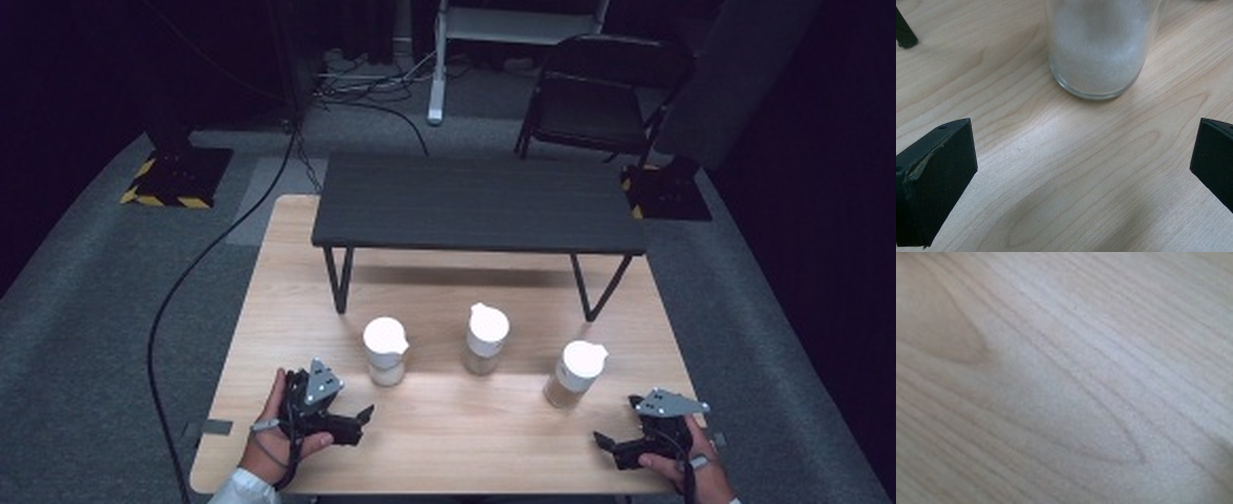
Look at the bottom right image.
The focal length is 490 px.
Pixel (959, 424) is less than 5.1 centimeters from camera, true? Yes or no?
no
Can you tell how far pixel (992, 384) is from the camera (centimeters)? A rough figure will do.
Roughly 13 centimeters from the viewpoint.
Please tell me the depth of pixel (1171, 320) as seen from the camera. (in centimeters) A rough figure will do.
Estimated at 15 centimeters.
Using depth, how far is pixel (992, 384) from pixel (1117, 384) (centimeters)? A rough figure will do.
roughly 3 centimeters
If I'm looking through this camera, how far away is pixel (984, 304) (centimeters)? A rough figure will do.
It's roughly 14 centimeters from the lens.
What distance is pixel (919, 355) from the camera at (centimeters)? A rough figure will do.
Approximately 13 centimeters.
